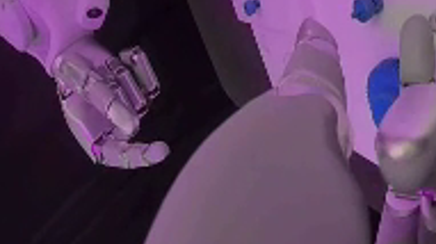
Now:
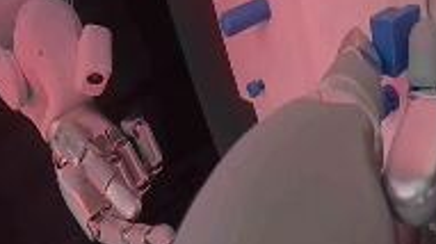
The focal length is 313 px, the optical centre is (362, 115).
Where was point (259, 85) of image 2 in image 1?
[254, 3]
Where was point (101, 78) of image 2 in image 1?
[100, 12]
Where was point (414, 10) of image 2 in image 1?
out of view
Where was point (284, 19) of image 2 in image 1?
out of view
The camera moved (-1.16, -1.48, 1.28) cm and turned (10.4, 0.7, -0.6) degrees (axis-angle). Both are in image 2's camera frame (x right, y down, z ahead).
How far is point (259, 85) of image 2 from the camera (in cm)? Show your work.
Same point in image 1: (254, 3)
Lens distortion: too large to triangulate
Depth by eye ≈ 26.2 cm
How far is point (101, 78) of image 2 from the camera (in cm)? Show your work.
Same point in image 1: (100, 12)
Lens distortion: too large to triangulate
Depth by eye ≈ 24.5 cm
